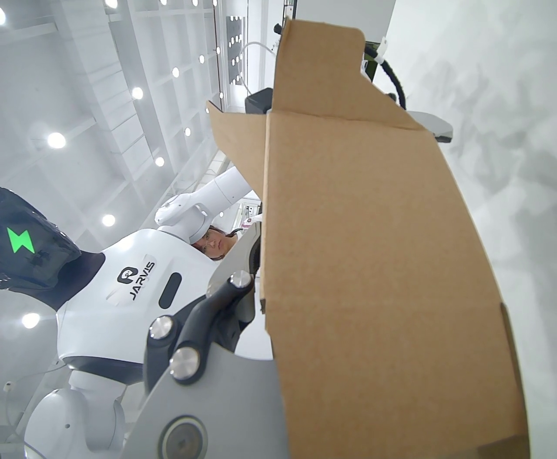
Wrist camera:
What's the depth to the point at <84, 317>? I need it in metres. Reply in plain English.
That's 0.33 m.
What's the depth to the point at <96, 224>? I need it in metres. Reply in plain English.
That's 4.02 m.
What's the depth to the point at <186, 63>? I need it in metres. Reply in plain English.
That's 5.32 m.
